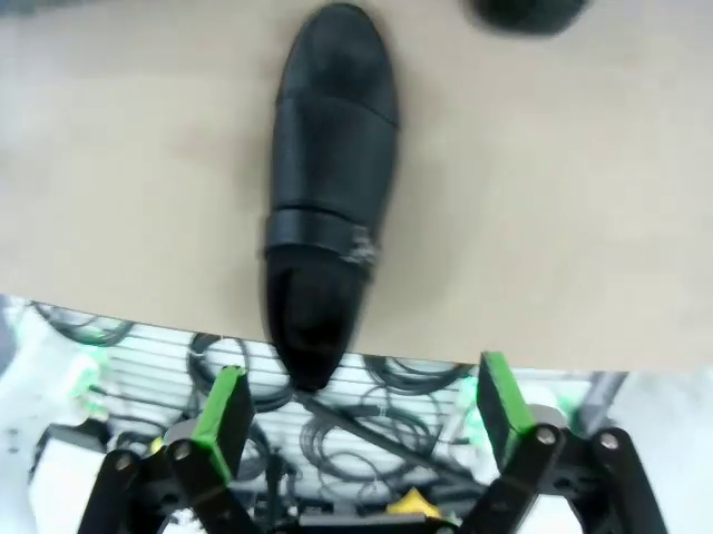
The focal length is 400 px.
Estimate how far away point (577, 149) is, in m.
0.285
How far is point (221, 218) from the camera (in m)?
0.320
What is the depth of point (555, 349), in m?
0.392
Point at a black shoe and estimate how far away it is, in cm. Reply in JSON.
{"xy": [335, 134], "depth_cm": 23.7}
